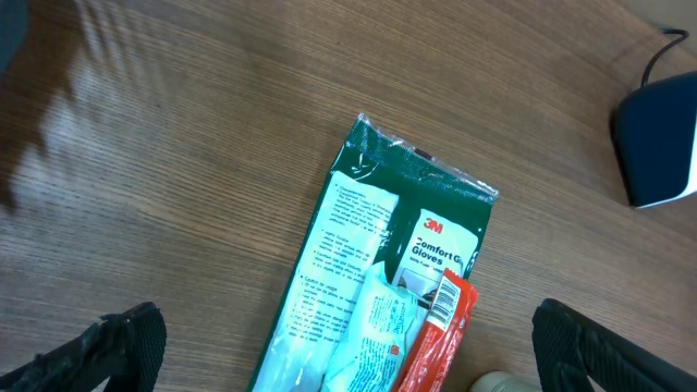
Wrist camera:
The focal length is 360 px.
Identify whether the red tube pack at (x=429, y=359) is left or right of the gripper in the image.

To center on the red tube pack, the arm must translate right.

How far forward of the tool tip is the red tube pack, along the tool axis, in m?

Along the tool axis, the red tube pack sits beyond the tool tip by 0.079 m.

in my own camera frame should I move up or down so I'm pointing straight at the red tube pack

In this camera frame, the fingers aim at the red tube pack once they move down.

